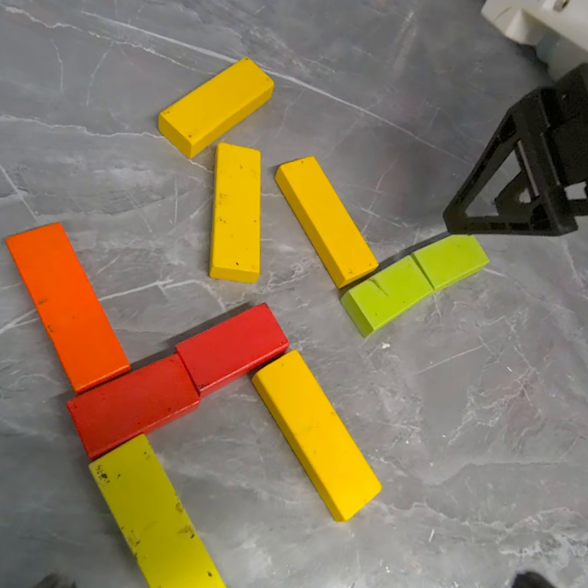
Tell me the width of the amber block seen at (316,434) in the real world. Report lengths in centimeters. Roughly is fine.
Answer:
3 centimeters
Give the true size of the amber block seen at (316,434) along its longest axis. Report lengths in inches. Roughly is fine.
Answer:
4 inches
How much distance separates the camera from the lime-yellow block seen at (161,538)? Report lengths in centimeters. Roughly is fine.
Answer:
21 centimeters
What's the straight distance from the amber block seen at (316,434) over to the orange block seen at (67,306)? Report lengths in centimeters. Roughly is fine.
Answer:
15 centimeters
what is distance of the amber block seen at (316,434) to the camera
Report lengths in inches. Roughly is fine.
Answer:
10 inches
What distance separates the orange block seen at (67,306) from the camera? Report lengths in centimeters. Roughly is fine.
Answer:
24 centimeters
